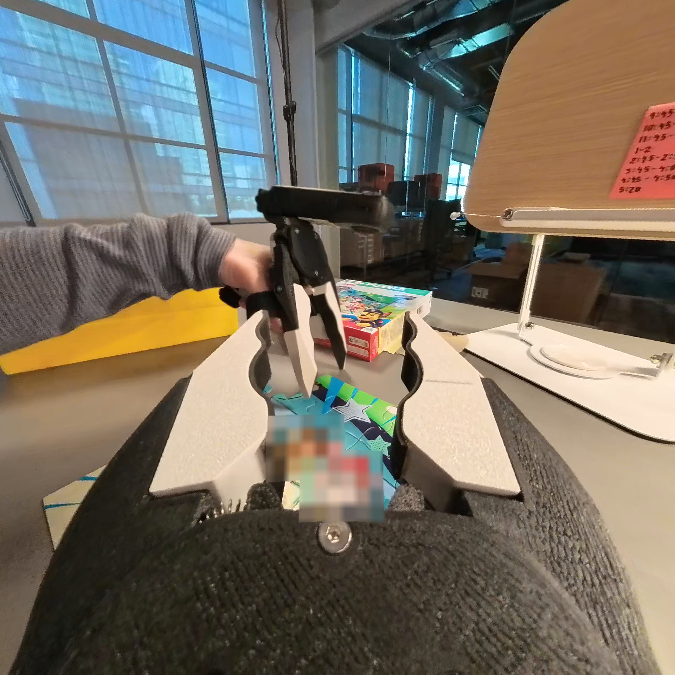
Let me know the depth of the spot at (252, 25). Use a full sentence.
From the lens, the spot at (252, 25) is about 282.3 cm away.
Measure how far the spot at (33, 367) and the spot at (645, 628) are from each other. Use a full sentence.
The straight-line distance between the spot at (33, 367) and the spot at (645, 628) is 55.5 cm.
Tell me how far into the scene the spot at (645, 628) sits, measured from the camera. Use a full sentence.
The spot at (645, 628) lies at roughly 12.4 cm from the camera.
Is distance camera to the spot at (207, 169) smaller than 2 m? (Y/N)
N
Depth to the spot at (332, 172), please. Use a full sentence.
The spot at (332, 172) lies at roughly 349.4 cm from the camera.
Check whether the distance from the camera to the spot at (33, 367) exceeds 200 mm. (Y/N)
Y
